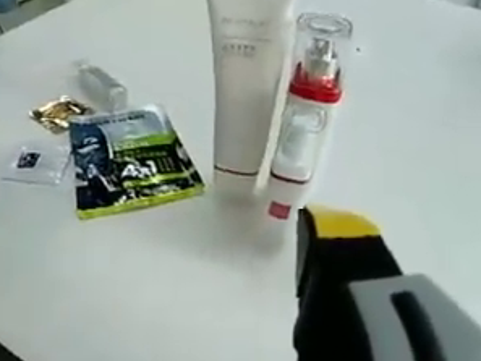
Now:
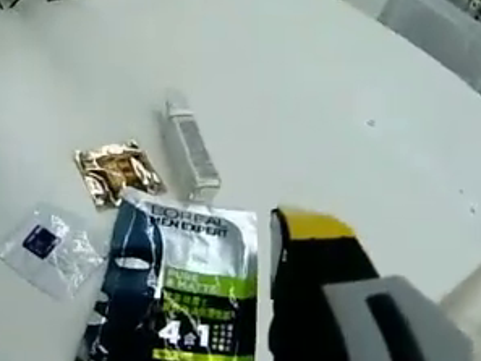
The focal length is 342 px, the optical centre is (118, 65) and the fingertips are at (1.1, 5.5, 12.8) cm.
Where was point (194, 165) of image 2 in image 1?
[105, 86]
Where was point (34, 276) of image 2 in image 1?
[31, 178]
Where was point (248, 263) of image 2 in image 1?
[165, 124]
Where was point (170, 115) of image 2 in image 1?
[81, 71]
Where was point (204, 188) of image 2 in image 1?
[116, 95]
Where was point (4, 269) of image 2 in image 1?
[8, 183]
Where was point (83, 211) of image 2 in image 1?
[47, 137]
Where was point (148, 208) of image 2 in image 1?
[87, 121]
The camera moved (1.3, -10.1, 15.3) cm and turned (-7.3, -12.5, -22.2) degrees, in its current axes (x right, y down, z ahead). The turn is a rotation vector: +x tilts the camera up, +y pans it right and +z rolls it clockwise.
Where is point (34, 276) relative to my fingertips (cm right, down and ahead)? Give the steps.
Same point in image 1: (31, 178)
Lens distortion: too large to triangulate
Depth by eye ≈ 19.8 cm
Right of the camera ≈ -5.8 cm
Down from the camera ≈ 14.6 cm
Offset = (right, down, depth) - fingertips = (-5.8, 14.6, 19.8) - (1.1, 5.5, 12.8) = (-6.9, 9.1, 7.0) cm
Between the fingers? no
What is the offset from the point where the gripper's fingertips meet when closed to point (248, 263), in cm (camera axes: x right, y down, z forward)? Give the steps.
Same point in image 1: (165, 124)
Lens distortion: too large to triangulate
Depth by eye ≈ 21.8 cm
Right of the camera ≈ 10.1 cm
Down from the camera ≈ 15.3 cm
Offset = (right, down, depth) - fingertips = (10.1, 15.3, 21.8) - (1.1, 5.5, 12.8) = (9.0, 9.8, 9.0) cm
Between the fingers? no
